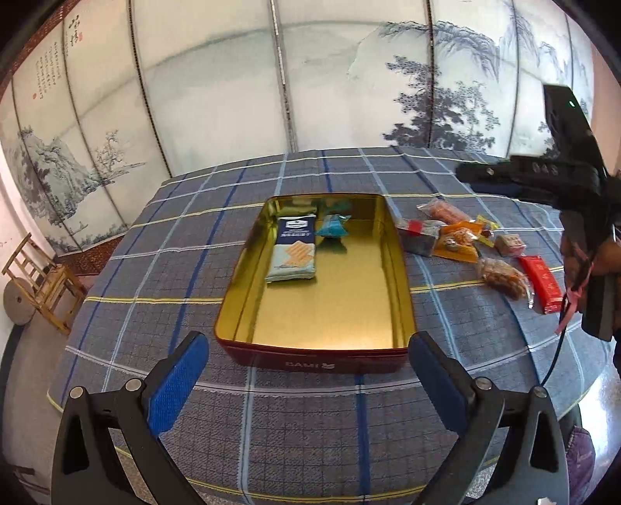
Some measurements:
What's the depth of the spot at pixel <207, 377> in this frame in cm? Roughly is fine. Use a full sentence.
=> Looking through the camera, the spot at pixel <207, 377> is about 21 centimetres away.
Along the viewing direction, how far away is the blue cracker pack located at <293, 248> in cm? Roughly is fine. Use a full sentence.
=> The blue cracker pack located at <293, 248> lies at roughly 31 centimetres from the camera.
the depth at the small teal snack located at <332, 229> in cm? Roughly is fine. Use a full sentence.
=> In camera coordinates, the small teal snack located at <332, 229> has a depth of 32 centimetres.
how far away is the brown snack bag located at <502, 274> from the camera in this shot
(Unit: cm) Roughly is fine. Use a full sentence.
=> As far as I can tell, the brown snack bag located at <502, 274> is 24 centimetres from the camera.
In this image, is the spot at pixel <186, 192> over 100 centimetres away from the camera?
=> Nope
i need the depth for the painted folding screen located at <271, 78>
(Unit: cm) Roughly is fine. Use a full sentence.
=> The painted folding screen located at <271, 78> is at a depth of 58 centimetres.
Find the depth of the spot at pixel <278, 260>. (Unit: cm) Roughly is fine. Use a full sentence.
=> From where the picture was taken, the spot at pixel <278, 260> is about 29 centimetres away.
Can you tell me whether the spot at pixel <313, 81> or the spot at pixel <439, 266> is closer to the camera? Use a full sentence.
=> Of the spot at pixel <313, 81> and the spot at pixel <439, 266>, the shallower in depth is the spot at pixel <439, 266>.
